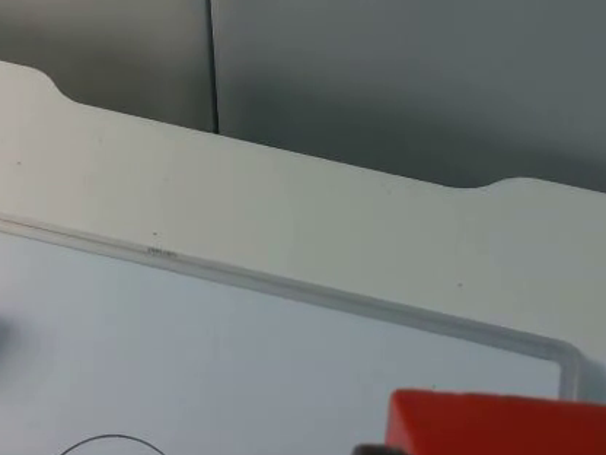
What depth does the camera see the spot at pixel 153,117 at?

Around 84.1 centimeters

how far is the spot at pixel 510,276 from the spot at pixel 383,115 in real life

Around 18.1 centimeters

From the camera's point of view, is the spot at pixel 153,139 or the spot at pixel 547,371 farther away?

The spot at pixel 153,139

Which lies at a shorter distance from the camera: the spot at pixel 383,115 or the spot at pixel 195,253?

The spot at pixel 195,253

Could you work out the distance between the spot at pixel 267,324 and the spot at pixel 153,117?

Around 32.0 centimeters

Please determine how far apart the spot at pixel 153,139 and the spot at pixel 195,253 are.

Around 13.2 centimeters

